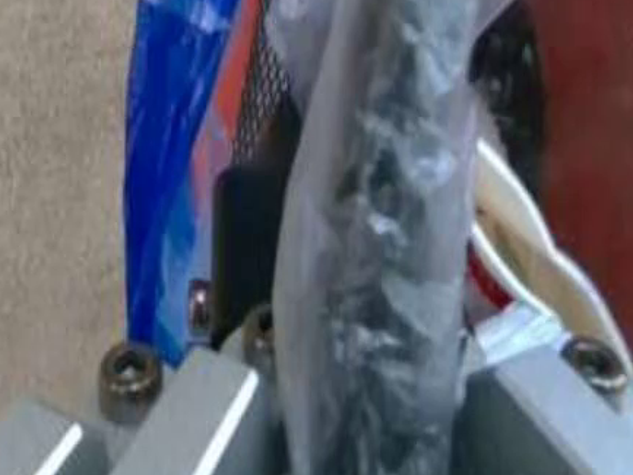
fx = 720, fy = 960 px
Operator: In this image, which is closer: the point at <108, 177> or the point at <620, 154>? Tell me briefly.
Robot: The point at <620, 154> is nearer.
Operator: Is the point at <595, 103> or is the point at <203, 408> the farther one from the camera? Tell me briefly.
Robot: Probably the point at <595, 103>.
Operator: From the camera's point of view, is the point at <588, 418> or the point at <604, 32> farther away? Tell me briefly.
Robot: The point at <604, 32>, by depth.
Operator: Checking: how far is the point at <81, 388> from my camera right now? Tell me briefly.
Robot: Around 39.2cm.
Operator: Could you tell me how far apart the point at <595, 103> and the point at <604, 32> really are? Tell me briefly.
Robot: That's roughly 1.9cm.
